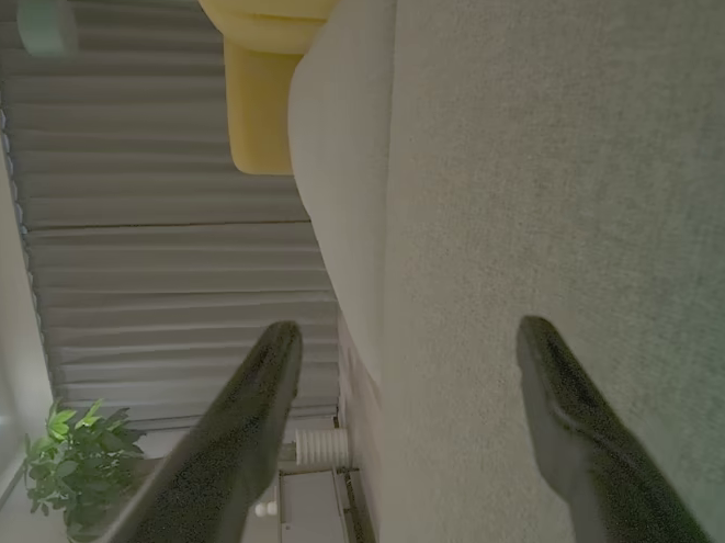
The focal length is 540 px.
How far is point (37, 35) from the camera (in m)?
2.607
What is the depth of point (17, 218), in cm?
331.4
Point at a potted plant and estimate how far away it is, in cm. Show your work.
Pixel: (78, 468)
Edges: (42, 513), (125, 409)
Size in the image = √((125 - 42)² + (513 - 409)²) = 133 px
Physical size ≈ 78.3 cm
Depth = focal length · physical size / size in the image = 540 · 78.3 / 133 = 317.9 cm
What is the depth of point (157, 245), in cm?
361.0
